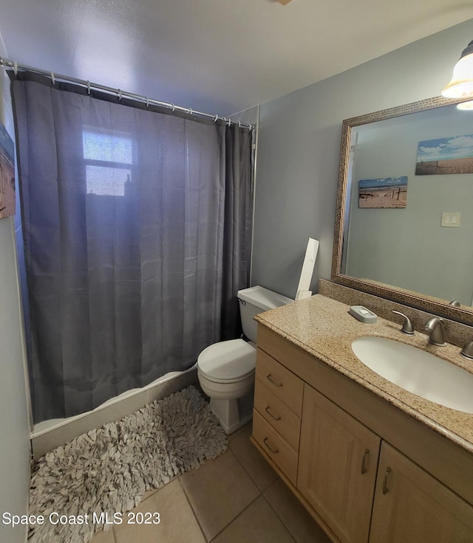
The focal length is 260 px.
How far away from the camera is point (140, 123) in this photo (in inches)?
58.9

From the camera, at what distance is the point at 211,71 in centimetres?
140

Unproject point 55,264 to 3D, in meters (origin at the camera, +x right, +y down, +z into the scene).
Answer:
(-0.96, -0.04, 1.36)

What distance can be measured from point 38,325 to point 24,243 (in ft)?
1.45

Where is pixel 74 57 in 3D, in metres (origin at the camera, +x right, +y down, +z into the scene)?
(-0.83, -1.10, 1.31)

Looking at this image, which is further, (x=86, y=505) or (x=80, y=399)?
(x=80, y=399)

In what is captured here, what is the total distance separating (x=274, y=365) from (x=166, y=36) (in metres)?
1.56

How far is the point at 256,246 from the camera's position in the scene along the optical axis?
2080 mm

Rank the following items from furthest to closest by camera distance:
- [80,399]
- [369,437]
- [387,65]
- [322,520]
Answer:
[80,399] > [387,65] > [322,520] > [369,437]

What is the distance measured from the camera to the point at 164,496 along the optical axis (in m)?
1.28

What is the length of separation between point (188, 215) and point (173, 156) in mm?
383

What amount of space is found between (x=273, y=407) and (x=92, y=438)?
1.15 meters

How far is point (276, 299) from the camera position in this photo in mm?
1821

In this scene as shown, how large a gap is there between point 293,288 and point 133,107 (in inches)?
59.2

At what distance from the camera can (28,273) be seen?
4.29 ft

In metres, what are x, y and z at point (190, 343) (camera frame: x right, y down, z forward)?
(-0.35, 0.55, 1.95)

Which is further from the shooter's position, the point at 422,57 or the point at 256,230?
the point at 256,230

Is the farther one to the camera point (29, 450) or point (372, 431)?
point (29, 450)

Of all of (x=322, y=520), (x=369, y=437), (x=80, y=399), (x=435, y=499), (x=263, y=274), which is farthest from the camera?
(x=263, y=274)

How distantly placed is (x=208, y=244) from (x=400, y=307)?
4.14 feet

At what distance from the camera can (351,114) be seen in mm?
1364

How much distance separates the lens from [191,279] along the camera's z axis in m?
1.86

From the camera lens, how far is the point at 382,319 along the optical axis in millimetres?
1259
